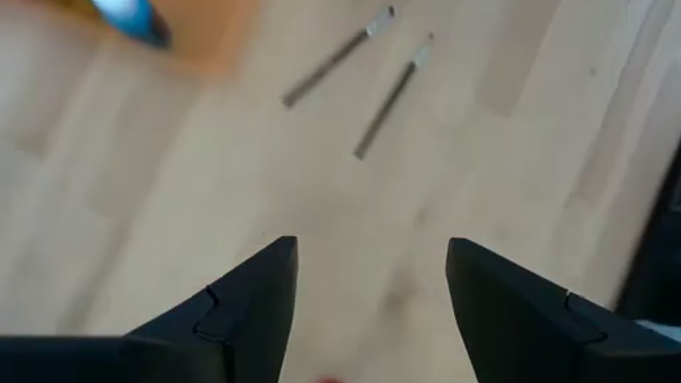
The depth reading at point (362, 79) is 0.403m.
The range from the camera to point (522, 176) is 0.431m.
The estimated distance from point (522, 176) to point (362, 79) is 0.189m.
